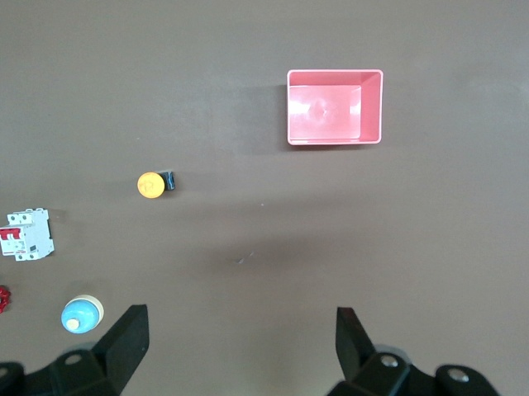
The distance separating the yellow button from the fingertips is 35.3 cm.
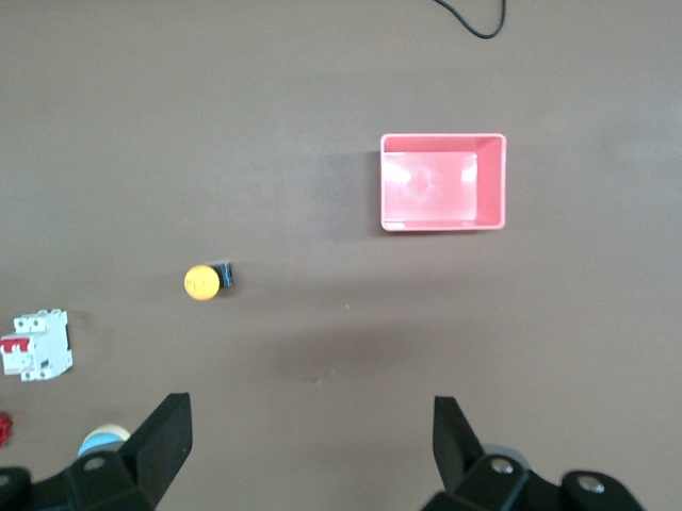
The distance separating the pink bin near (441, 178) from the fingertips is 43.2 cm.
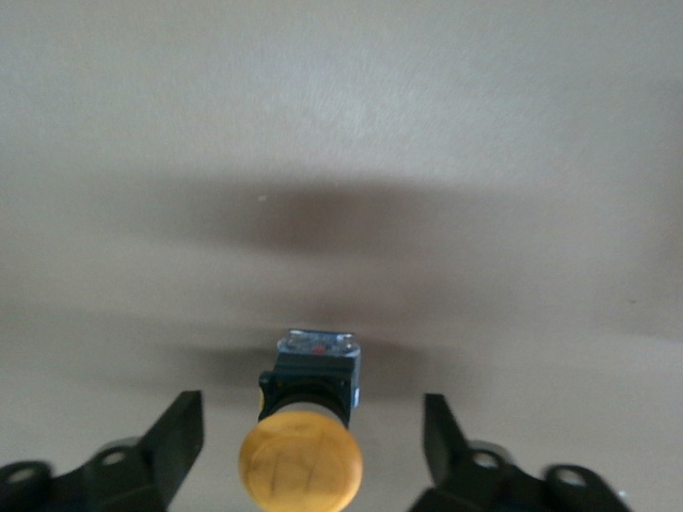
The distance separating the yellow button from the fingertips is 4.2 cm.
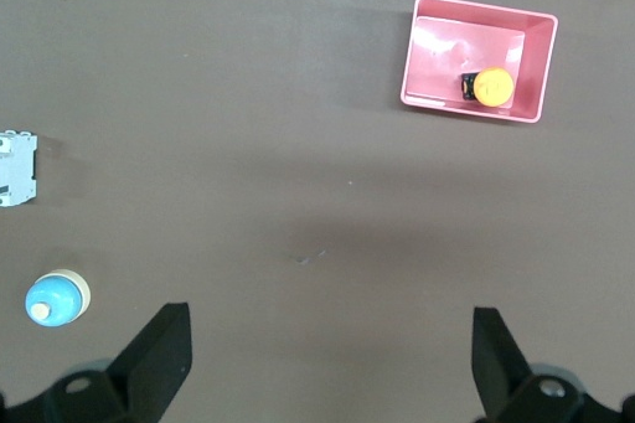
The distance separating the yellow button from the fingertips is 35.4 cm.
